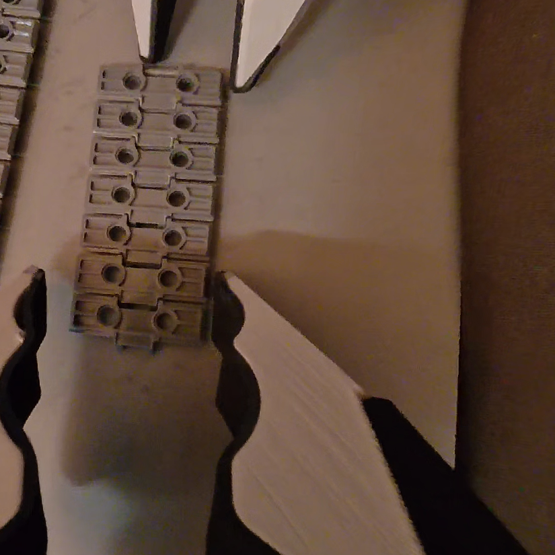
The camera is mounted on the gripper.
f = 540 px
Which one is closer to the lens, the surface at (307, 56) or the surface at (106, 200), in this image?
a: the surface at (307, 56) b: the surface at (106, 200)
b
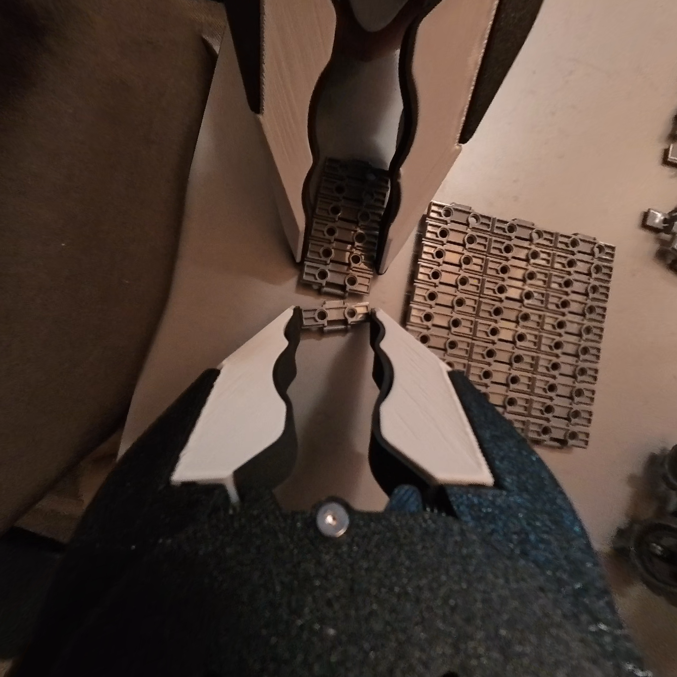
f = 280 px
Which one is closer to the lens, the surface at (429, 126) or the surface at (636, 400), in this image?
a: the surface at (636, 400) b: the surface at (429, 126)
b
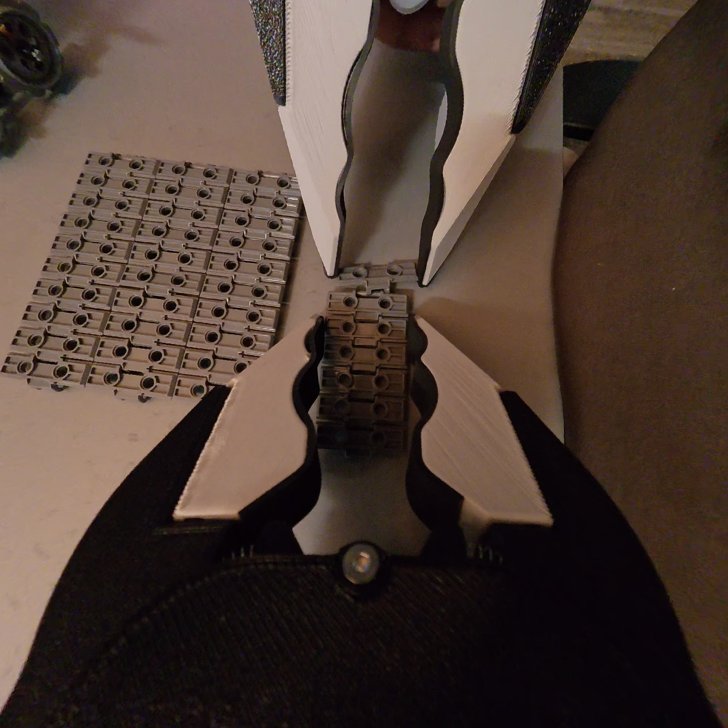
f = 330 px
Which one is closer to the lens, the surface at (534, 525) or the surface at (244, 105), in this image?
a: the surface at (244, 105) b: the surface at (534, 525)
b
